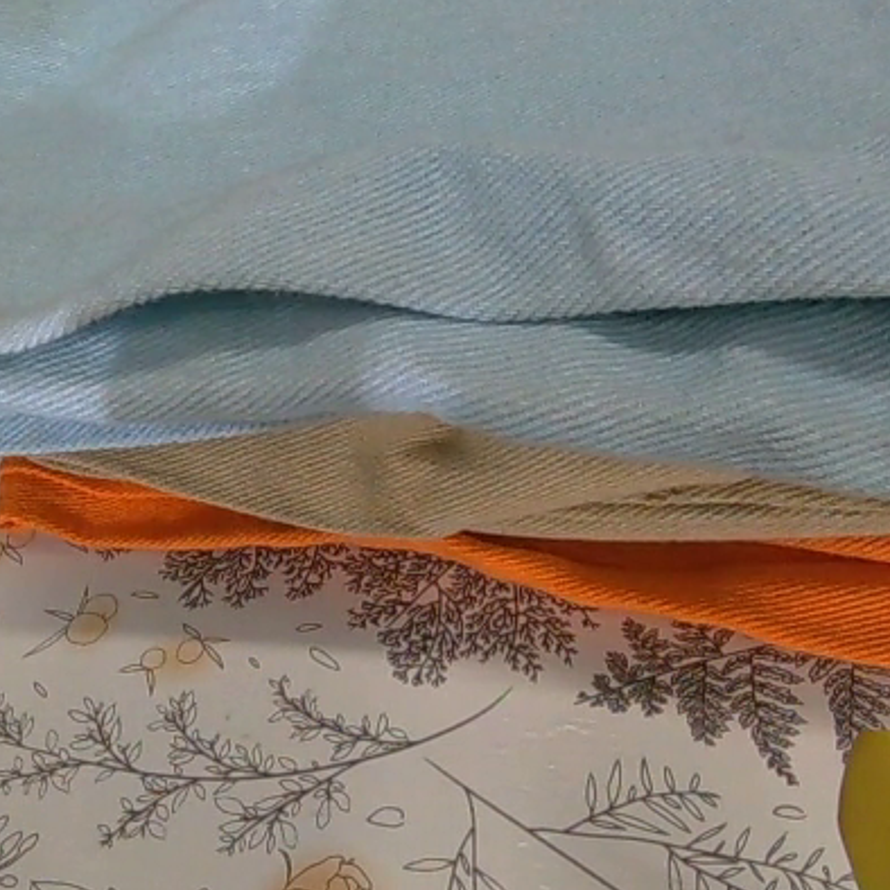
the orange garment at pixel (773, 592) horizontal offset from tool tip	right 2.9 inches
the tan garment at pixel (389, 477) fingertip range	3.0 inches
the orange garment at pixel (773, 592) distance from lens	6.6 inches
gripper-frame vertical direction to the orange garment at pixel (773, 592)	down
